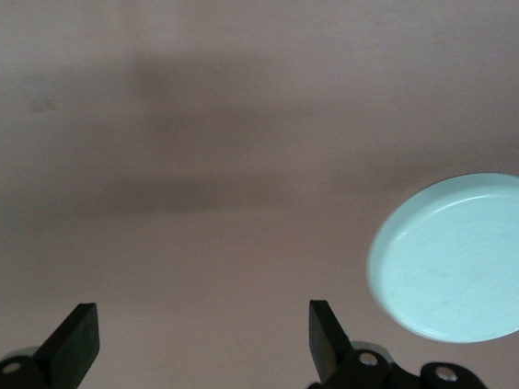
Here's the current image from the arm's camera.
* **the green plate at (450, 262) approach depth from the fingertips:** 6.1 inches.
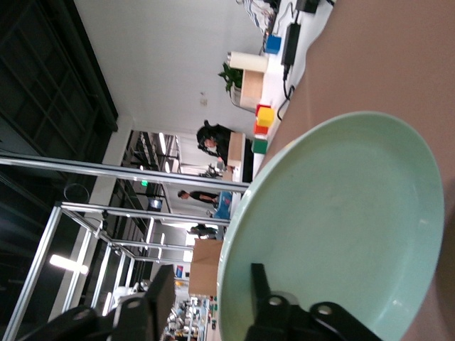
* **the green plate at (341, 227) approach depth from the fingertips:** 0.8 inches.
